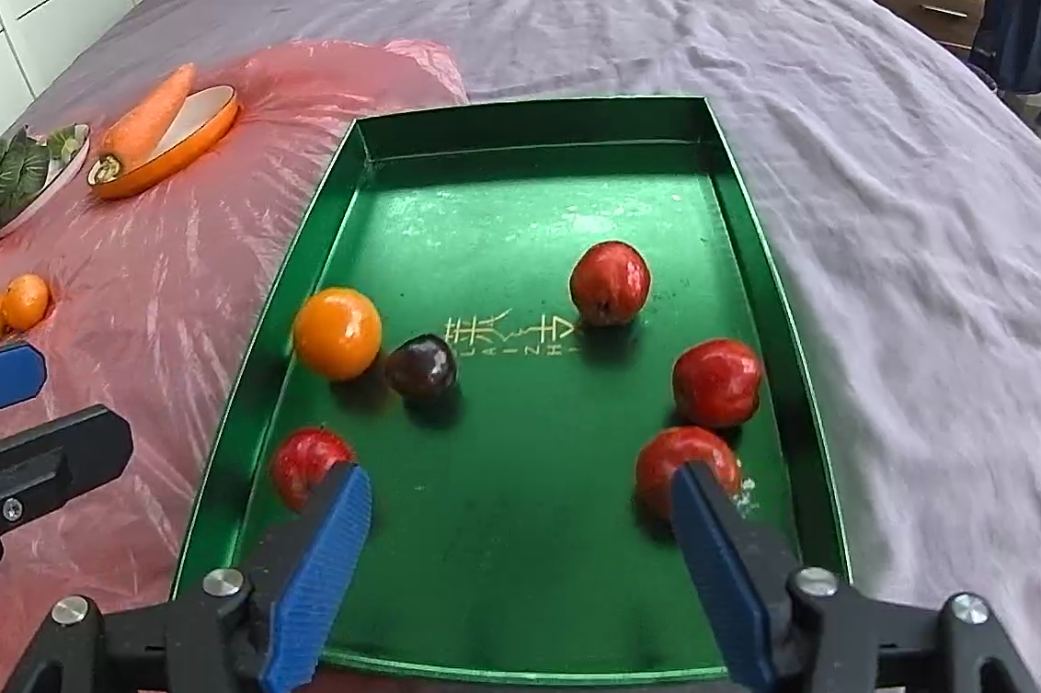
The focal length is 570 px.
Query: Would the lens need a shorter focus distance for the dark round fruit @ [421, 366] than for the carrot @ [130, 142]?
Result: yes
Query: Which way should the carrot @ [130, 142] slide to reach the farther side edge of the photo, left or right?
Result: right
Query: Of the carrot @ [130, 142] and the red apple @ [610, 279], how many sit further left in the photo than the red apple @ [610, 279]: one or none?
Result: one
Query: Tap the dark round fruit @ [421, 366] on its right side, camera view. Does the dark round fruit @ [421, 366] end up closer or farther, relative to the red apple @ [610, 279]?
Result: farther
